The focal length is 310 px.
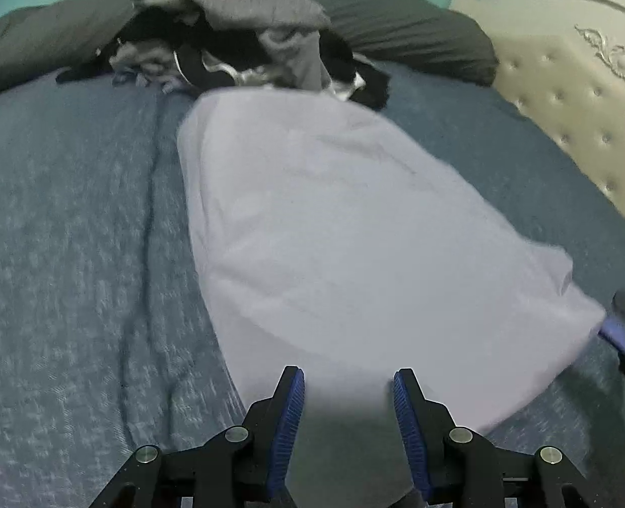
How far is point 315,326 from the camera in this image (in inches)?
5.58

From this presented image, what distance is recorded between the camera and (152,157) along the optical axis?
29.9cm

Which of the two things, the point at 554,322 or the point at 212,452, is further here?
the point at 554,322

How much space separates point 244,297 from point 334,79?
0.38 metres

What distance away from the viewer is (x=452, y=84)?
71.6 centimetres

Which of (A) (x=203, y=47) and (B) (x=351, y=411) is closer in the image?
(B) (x=351, y=411)

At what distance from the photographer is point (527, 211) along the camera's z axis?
1.296 ft

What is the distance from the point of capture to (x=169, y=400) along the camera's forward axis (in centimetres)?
15.5

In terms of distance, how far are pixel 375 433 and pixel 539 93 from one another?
2.987 feet

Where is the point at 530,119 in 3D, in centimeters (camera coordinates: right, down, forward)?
(59.7, -41.1, 66.7)

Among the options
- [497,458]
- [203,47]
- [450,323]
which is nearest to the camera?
[497,458]

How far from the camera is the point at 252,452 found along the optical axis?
0.07 m

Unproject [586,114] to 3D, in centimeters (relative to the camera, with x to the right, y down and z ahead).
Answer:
(63.5, -37.1, 47.4)

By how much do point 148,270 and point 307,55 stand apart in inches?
12.83

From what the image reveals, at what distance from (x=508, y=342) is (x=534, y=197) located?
0.42m

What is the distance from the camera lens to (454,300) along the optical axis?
0.15m

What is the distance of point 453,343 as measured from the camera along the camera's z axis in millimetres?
142

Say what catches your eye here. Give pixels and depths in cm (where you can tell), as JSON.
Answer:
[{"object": "dark grey bolster", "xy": [412, 30], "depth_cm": 65.1}, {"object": "pale lavender garment", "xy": [346, 232], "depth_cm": 16.8}, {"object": "cream tufted headboard", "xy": [598, 116]}, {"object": "blue bedspread", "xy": [59, 252]}]
